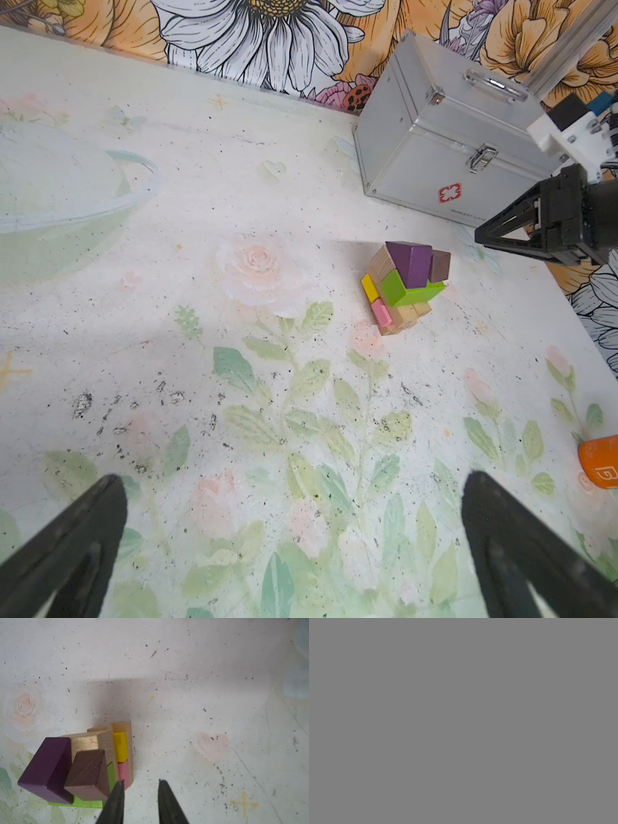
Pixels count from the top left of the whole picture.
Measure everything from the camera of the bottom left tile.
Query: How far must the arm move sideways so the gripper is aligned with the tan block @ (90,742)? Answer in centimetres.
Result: 4.4 left
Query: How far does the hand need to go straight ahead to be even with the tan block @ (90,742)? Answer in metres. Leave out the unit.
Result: 0.051
